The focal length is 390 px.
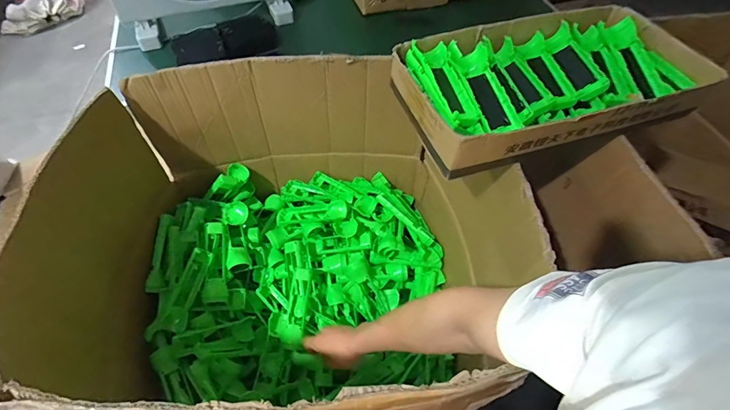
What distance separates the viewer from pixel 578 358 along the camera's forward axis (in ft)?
1.064

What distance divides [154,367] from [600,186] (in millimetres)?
836

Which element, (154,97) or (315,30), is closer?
(154,97)

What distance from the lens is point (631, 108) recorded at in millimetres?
525

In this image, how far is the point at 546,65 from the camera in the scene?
599 millimetres

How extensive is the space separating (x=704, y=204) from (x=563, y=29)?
51.5 centimetres

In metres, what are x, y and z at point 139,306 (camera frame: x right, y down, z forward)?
(-0.425, 0.191, 0.712)

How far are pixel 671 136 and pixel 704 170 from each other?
0.202 meters

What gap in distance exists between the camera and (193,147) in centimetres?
78.8

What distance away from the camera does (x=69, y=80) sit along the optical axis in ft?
5.790

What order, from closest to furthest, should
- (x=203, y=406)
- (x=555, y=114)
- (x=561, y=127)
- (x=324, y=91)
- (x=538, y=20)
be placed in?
(x=203, y=406) → (x=561, y=127) → (x=555, y=114) → (x=538, y=20) → (x=324, y=91)

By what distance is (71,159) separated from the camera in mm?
572

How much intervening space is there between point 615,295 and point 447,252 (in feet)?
1.926

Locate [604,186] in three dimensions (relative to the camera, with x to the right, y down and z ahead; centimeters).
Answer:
(37.5, -2.9, 61.7)

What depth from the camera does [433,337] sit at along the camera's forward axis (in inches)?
19.65

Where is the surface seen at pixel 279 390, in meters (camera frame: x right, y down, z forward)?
(-0.171, 0.369, 0.762)

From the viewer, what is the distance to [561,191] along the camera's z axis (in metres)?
0.740

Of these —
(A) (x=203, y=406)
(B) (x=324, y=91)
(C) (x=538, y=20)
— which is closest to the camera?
(A) (x=203, y=406)

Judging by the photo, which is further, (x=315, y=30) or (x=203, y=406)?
(x=315, y=30)

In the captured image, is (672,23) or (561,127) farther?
(672,23)

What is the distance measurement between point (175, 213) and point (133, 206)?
0.123 meters

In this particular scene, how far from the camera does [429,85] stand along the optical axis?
1.733 feet

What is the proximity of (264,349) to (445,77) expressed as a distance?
64.1cm
